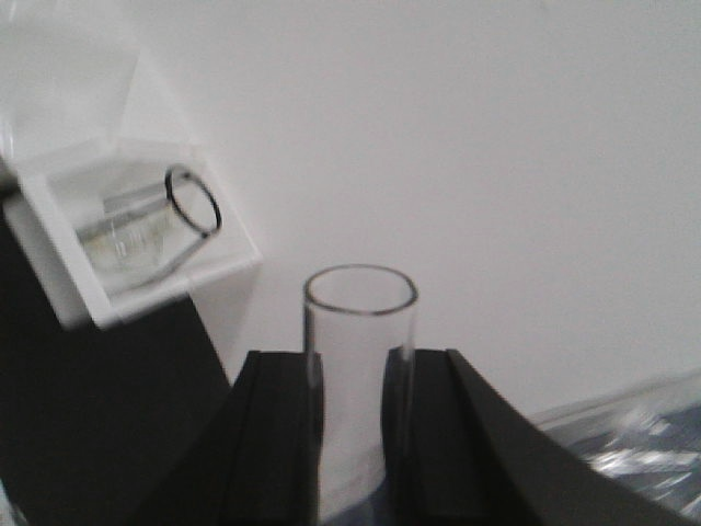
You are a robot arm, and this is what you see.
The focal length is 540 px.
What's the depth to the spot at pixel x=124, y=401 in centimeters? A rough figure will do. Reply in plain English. The estimated depth of the spot at pixel x=124, y=401 from the camera is 54 cm.
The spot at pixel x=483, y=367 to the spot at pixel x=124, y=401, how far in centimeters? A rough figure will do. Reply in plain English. Between the spot at pixel x=483, y=367 and the spot at pixel x=124, y=401, the distance is 39 cm.
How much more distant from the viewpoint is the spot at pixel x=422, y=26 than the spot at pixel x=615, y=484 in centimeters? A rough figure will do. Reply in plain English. Compared with the spot at pixel x=615, y=484, the spot at pixel x=422, y=26 is farther from the lens by 53 cm.
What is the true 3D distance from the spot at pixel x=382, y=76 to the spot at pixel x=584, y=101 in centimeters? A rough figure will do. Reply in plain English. The estimated distance from the spot at pixel x=584, y=101 to the spot at pixel x=382, y=76 is 22 cm.
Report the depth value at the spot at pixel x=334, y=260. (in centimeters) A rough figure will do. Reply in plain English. The z-distance from the camera to the spot at pixel x=334, y=260 is 66 cm.
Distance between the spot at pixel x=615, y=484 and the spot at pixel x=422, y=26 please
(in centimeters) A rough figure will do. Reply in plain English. The actual distance between the spot at pixel x=615, y=484 and the spot at pixel x=422, y=26 is close to 59 cm.
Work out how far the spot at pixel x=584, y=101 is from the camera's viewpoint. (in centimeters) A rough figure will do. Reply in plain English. The range from the camera to the spot at pixel x=584, y=101 is 58 cm.
